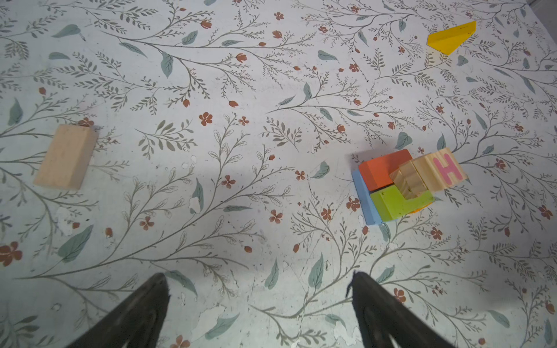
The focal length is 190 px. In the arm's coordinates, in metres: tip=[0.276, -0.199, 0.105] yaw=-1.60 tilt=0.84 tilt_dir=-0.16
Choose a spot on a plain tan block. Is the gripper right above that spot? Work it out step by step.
Plain tan block: pixel (66, 157)
Going straight down, the gripper lands at: (245, 268)
Offset right in the image ≈ -0.172 m
Offset up in the image ≈ 0.095 m
Image right, in the arm's axes = (cos(yaw), sin(yaw)) = (cos(-1.60), sin(-1.60)) = (-0.029, -1.000)
Image up, in the arm's axes = (-sin(yaw), cos(yaw)) = (1.000, -0.029)
Move = offset right × image right + offset up × image up = -0.172 × (-0.029, -1.000) + 0.095 × (1.000, -0.029) = (0.100, 0.169) m
Target = tip + move = (0.276, -0.199) + (0.100, 0.169) = (0.376, -0.030) m
Length of the move = √(0.100² + 0.169²) = 0.196 m
Lined up (within 0.02 m)? 0.196 ≥ 0.02, so no
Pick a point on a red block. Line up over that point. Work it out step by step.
Red block: pixel (380, 172)
Going straight down, the gripper lands at: (245, 268)
Offset right in the image ≈ 0.143 m
Offset up in the image ≈ 0.087 m
Image right, in the arm's axes = (cos(yaw), sin(yaw)) = (cos(-1.60), sin(-1.60)) = (-0.029, -1.000)
Image up, in the arm's axes = (-sin(yaw), cos(yaw)) = (1.000, -0.029)
Move = offset right × image right + offset up × image up = 0.143 × (-0.029, -1.000) + 0.087 × (1.000, -0.029) = (0.083, -0.146) m
Target = tip + move = (0.276, -0.199) + (0.083, -0.146) = (0.359, -0.345) m
Length of the move = √(0.083² + (-0.146)²) = 0.168 m
Lined up before moving (within 0.02 m)? 0.168 ≥ 0.02, so no
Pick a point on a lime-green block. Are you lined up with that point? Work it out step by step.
Lime-green block: pixel (391, 202)
Going straight down, the gripper lands at: (245, 268)
Offset right in the image ≈ 0.148 m
Offset up in the image ≈ 0.057 m
Image right, in the arm's axes = (cos(yaw), sin(yaw)) = (cos(-1.60), sin(-1.60)) = (-0.029, -1.000)
Image up, in the arm's axes = (-sin(yaw), cos(yaw)) = (1.000, -0.029)
Move = offset right × image right + offset up × image up = 0.148 × (-0.029, -1.000) + 0.057 × (1.000, -0.029) = (0.053, -0.150) m
Target = tip + move = (0.276, -0.199) + (0.053, -0.150) = (0.329, -0.349) m
Length of the move = √(0.053² + (-0.150)²) = 0.159 m
Lined up (within 0.02 m)? 0.159 ≥ 0.02, so no
